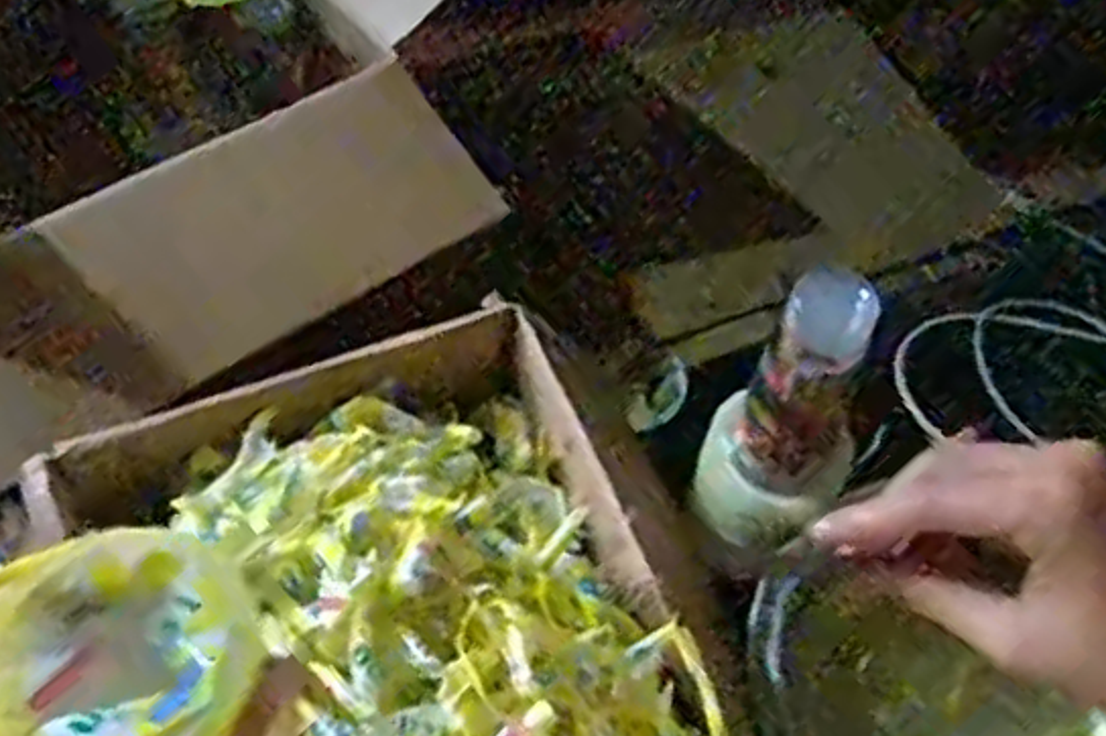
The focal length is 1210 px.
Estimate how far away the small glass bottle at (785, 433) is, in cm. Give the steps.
Edges: (874, 287), (714, 545)
Real span: about 15.0 cm
Apparent span = sqrt((874 - 714)^2 + (545 - 287)^2) = 304 px
Distance = focal length * real span / apparent span = 1210 * 15.0 / 304 = 59.7 cm
